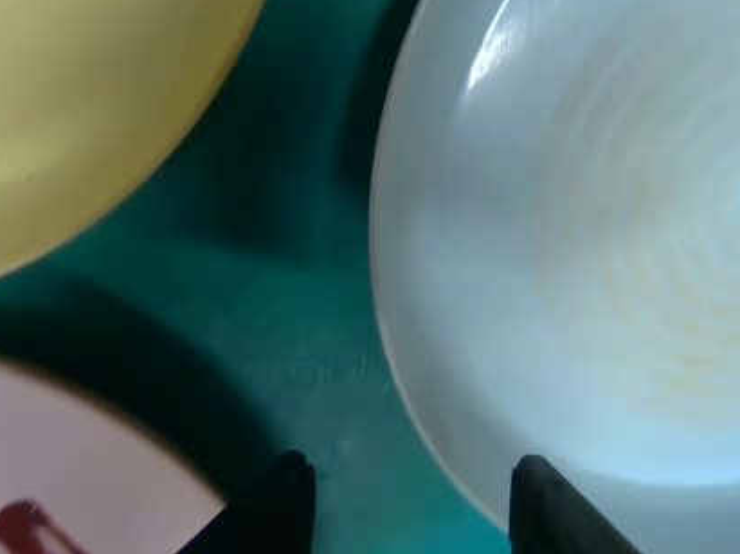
[request] Find the distance between point [175, 205] and the camera. In mm, please. Reply in plain English.
[reply] Estimated at 125 millimetres.
[request] What's the straight distance from point [487, 445] over to point [175, 205], in mm? Reply in plain English.
[reply] roughly 90 millimetres
[request] how far away is point [487, 445] from the camera in this shot
In mm, please. Reply in plain English.
[reply] Somewhere near 141 millimetres.
[request] How far into the scene is point [699, 108], counting from the camera, in mm? Reply in plain English.
[reply] Roughly 122 millimetres from the viewpoint.
[request] Is point [697, 409] further away from the camera than point [44, 27]? True or false?
[reply] true
[request] What's the depth of point [99, 76] in this frame, in mm? Reply in plain English.
[reply] About 111 millimetres from the camera.
[request] In the actual world, point [99, 76] is how far from point [44, 27], in mm? Reply in plain English.
[reply] Estimated: 12 millimetres.
[request] How far into the scene is point [562, 322], counting from the camera, in mm? Reply in plain English.
[reply] Its depth is about 135 millimetres.
